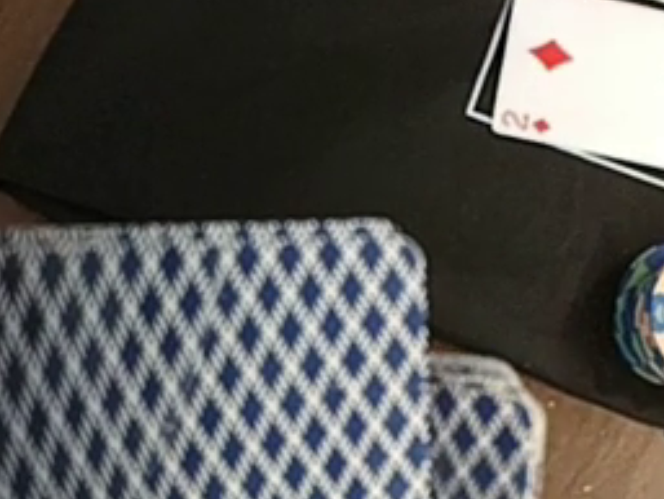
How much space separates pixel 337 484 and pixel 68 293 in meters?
0.027

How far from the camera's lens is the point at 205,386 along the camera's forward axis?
6.1 cm

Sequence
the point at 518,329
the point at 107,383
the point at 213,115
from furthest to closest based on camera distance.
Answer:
the point at 213,115, the point at 518,329, the point at 107,383

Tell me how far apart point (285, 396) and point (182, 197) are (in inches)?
8.94

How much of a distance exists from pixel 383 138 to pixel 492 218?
4.5 centimetres

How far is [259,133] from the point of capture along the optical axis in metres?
0.291

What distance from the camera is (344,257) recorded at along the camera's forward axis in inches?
2.65

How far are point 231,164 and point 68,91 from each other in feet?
0.221

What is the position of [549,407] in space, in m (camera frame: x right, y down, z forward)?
(0.068, 0.050, 0.265)

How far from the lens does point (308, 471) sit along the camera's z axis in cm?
6.6

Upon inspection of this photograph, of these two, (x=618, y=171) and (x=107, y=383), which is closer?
(x=107, y=383)

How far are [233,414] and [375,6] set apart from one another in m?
0.258

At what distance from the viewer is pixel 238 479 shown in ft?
0.206

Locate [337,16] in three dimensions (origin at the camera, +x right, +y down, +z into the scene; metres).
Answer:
(0.002, -0.082, 0.301)

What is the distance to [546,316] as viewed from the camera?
0.878ft

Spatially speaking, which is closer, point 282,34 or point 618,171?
point 618,171

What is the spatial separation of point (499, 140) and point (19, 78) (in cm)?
18.5

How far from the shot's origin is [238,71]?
11.69 inches

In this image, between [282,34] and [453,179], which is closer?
[453,179]

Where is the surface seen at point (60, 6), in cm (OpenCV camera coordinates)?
(-10.8, -9.7, 32.7)

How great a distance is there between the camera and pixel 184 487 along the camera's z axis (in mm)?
60

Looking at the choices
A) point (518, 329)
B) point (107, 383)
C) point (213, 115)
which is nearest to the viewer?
point (107, 383)

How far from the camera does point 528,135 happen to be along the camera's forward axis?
0.281 meters
